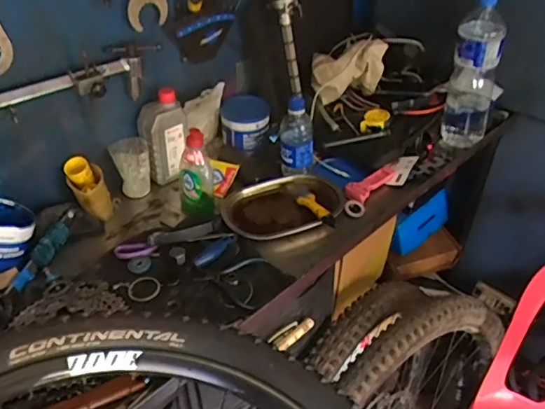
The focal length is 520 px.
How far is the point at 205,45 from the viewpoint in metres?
0.960

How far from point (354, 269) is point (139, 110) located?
25.10 inches

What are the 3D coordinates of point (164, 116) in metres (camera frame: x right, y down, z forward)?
(-0.195, -0.160, 0.936)

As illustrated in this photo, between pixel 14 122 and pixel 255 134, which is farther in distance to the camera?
pixel 255 134

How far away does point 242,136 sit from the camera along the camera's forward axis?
1081mm

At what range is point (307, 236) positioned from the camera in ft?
2.972

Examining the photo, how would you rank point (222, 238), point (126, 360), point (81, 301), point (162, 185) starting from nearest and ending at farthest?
point (126, 360) → point (81, 301) → point (222, 238) → point (162, 185)

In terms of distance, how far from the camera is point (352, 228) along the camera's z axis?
928 millimetres

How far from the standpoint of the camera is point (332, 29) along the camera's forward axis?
1221 mm

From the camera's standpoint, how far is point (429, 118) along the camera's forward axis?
1.131 m

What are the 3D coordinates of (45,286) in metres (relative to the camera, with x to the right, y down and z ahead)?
(-0.350, 0.126, 0.797)

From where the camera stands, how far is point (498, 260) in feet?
4.697

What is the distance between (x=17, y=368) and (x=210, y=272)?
318 millimetres

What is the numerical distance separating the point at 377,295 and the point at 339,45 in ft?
1.975

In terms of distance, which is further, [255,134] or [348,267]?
[348,267]

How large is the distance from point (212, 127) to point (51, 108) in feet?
1.120

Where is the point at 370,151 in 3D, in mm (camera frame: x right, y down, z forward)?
(195, -106, 1032)

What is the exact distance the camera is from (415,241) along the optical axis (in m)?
1.342

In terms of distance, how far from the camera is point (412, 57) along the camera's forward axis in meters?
1.210

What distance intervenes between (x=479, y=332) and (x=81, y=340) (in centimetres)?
86.8

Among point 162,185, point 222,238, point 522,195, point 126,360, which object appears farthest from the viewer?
point 522,195

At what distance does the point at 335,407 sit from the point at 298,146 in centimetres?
51.8
